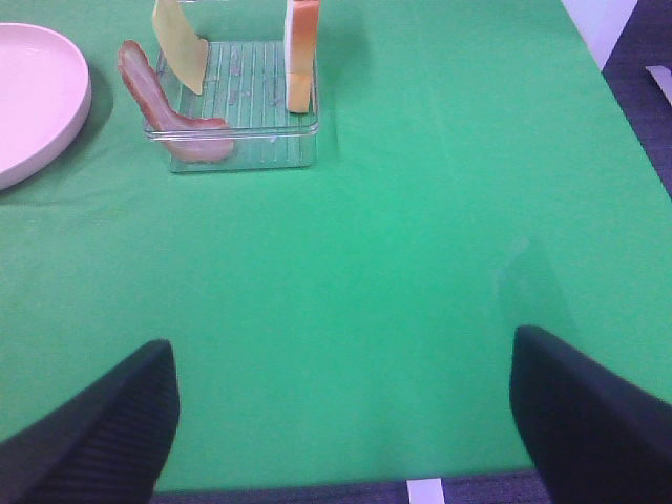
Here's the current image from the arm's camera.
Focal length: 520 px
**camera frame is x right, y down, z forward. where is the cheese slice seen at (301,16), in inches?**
(-1.0, -6.2, 15.2)

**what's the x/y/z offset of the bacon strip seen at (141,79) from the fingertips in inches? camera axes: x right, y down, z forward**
(-5.7, -5.7, 10.7)

